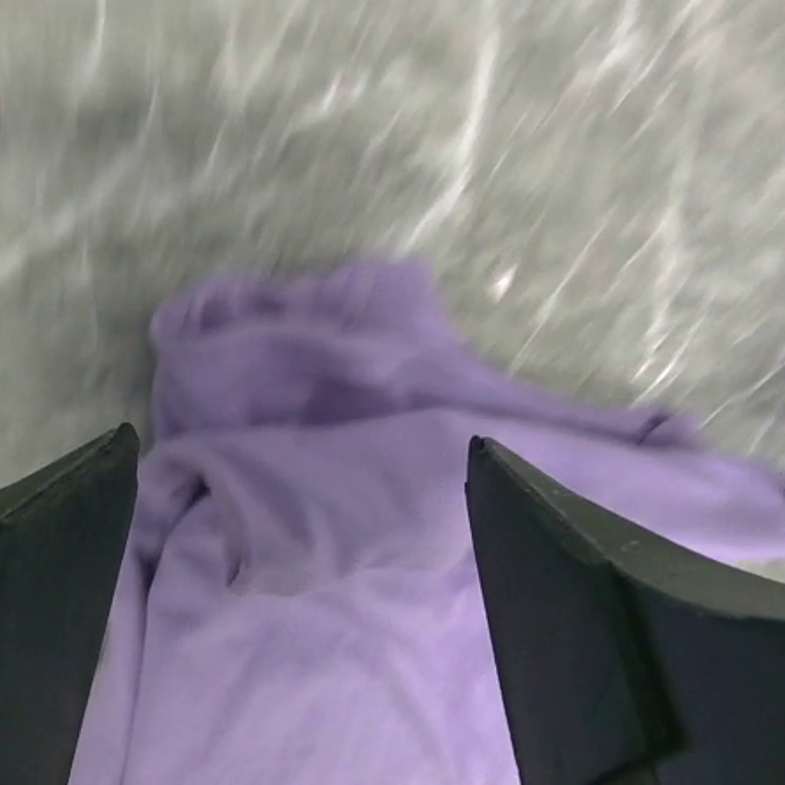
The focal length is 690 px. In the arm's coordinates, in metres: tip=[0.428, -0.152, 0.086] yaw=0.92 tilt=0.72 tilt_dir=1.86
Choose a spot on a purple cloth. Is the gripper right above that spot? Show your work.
Purple cloth: pixel (270, 419)
Spot straight below the gripper: (212, 367)
Error right in the picture ≈ 0.016 m
Error up in the picture ≈ -0.017 m
Picture right, in the arm's axes = (cos(yaw), sin(yaw)) = (cos(0.92), sin(0.92)) = (0.606, 0.796)
Picture up, in the arm's axes = (-sin(yaw), cos(yaw)) = (-0.796, 0.606)
Move = error right · picture right + error up · picture up = 0.016 · (0.606, 0.796) + (-0.017) · (-0.796, 0.606) = (0.023, 0.002) m
Target = tip + move = (0.428, -0.152) + (0.023, 0.002) = (0.451, -0.150) m
Length of the move = √(0.023² + 0.002²) = 0.023 m
Lined up (within 0.02 m)? 0.023 ≥ 0.02, so no
